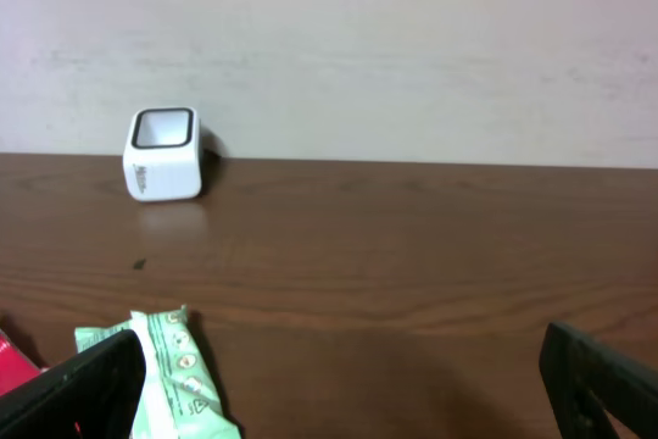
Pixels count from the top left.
Please give the horizontal and the vertical move that line up the jaws with the packet near (180, 410). Use cm. Leave out the unit. Count right and up as positive. -> -9.2, -12.9
Question for the scene: gripper goes 6.2 cm ahead in its facing direction — is the packet near (180, 410) still beyond it? -> Yep.
